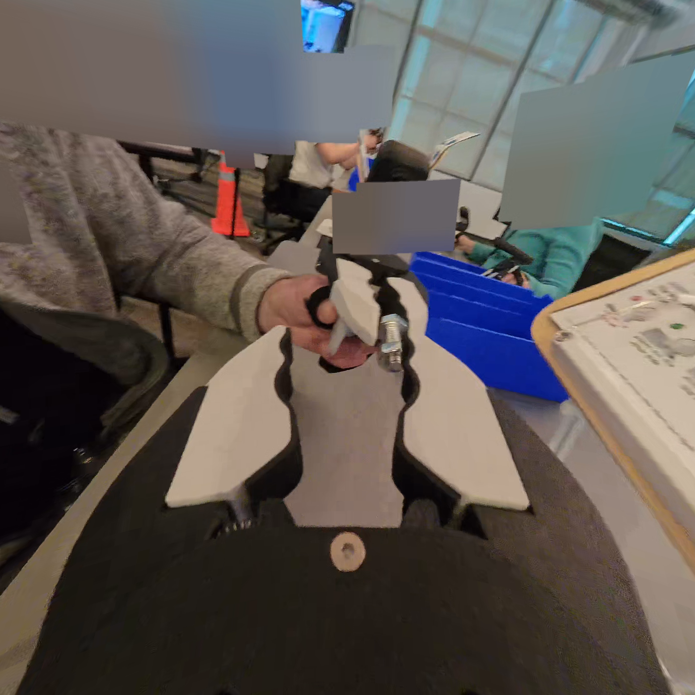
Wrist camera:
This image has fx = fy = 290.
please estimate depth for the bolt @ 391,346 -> The camera is 15.6 centimeters from the bolt @ 391,346.
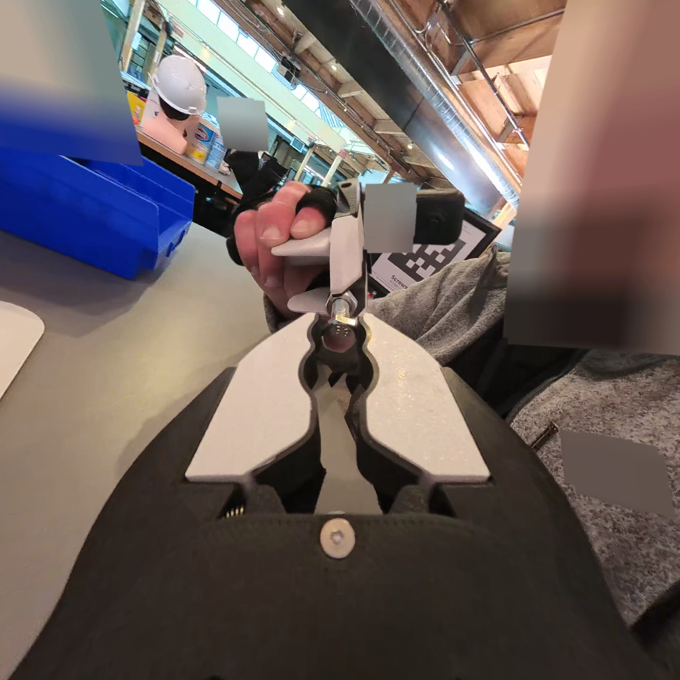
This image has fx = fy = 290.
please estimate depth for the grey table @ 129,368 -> The camera is 24.5 centimeters from the grey table @ 129,368.
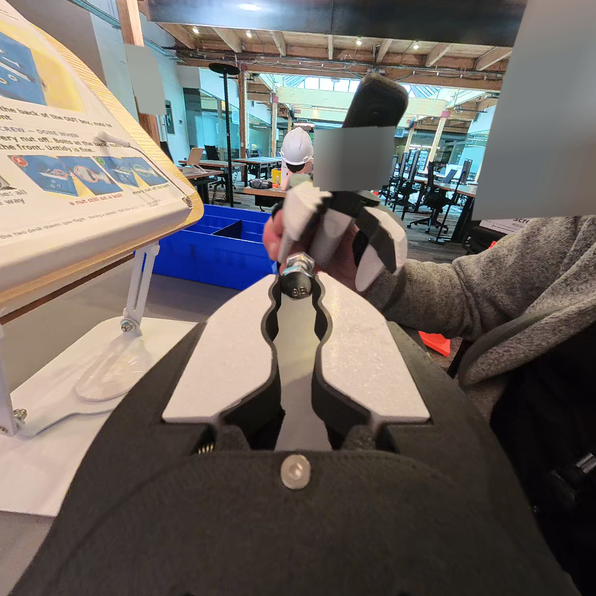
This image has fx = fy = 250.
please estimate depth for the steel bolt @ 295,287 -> The camera is 12.9 centimeters from the steel bolt @ 295,287.
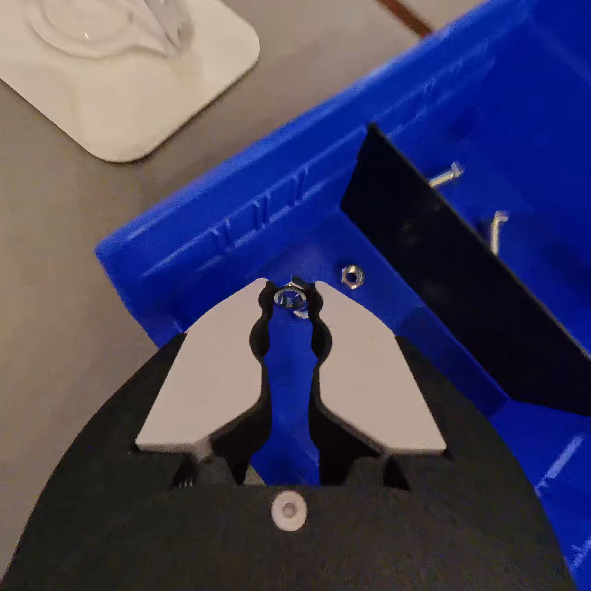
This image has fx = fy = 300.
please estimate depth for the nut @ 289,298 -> The camera is 13.8 centimeters from the nut @ 289,298.
